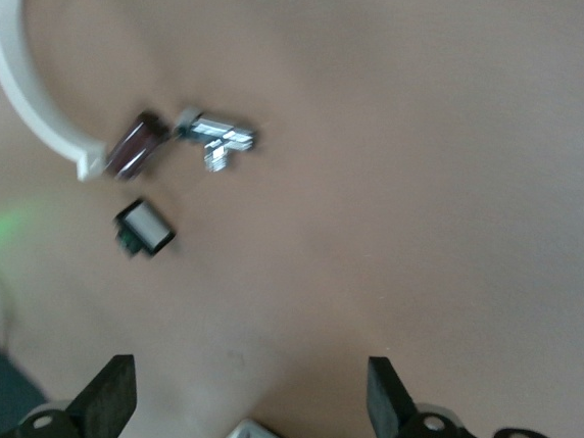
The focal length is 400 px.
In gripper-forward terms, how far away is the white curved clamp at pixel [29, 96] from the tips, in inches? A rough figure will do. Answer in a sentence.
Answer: Projected onto the approach axis, the distance from the fingertips to the white curved clamp at pixel [29, 96] comes to 8 in.
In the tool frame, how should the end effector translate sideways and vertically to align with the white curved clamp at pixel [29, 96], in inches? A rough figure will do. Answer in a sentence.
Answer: To line the gripper up with the white curved clamp at pixel [29, 96] in its own frame, it should move 8 in left and 6 in up.
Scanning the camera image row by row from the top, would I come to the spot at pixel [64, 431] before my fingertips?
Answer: No.
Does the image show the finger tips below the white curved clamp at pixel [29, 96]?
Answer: Yes.
